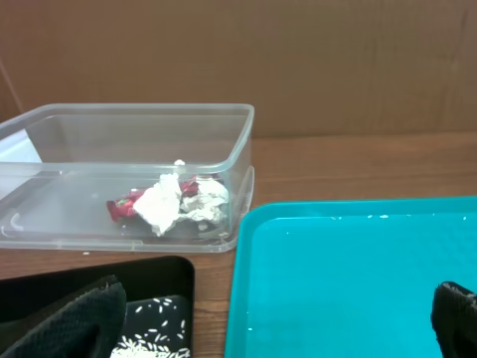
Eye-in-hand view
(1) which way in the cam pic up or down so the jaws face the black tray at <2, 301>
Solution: Down.
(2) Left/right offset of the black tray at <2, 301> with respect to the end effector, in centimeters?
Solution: 23.4 cm left.
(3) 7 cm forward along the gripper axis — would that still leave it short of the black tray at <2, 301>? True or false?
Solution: True.
